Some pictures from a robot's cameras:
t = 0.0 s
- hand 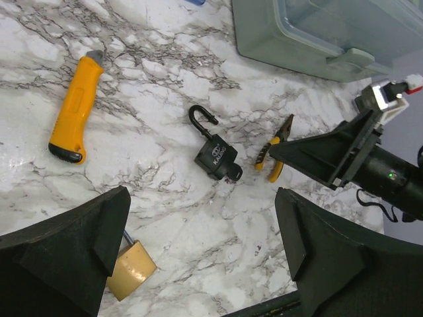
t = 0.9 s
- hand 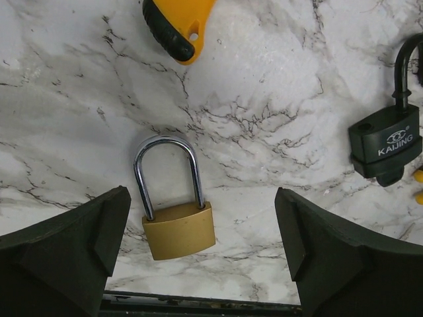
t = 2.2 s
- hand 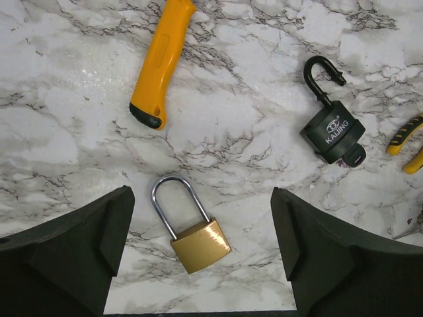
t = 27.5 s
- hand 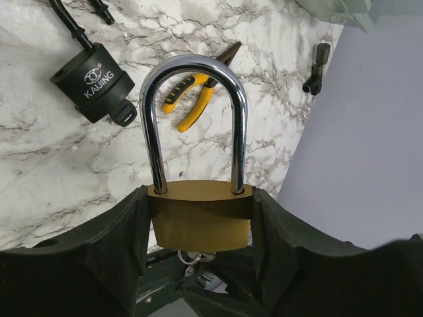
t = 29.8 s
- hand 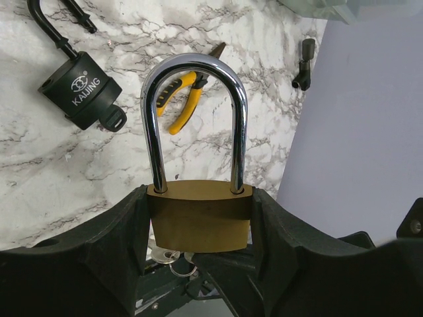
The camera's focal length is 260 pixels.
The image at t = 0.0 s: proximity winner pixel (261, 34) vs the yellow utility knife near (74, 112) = yellow utility knife near (74, 112)
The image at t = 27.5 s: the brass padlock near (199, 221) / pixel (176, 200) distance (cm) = 1.7
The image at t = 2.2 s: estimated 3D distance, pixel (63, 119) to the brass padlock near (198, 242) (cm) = 18.5
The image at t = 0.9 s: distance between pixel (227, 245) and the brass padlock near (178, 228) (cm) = 7.5
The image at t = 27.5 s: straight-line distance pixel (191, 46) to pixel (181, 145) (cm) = 13.4
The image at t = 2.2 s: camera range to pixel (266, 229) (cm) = 31.7
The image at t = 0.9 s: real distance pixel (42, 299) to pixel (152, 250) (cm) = 14.7
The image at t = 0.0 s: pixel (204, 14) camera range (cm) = 43.6
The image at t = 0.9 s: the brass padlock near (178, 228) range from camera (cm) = 21.0
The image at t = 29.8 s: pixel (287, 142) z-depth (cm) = 72.8
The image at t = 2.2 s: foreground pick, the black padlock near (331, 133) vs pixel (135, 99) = pixel (135, 99)
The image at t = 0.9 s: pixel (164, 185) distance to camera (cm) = 20.5
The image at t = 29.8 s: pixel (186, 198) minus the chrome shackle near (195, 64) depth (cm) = 2.8
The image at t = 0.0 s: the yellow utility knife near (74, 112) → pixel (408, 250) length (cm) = 31.1
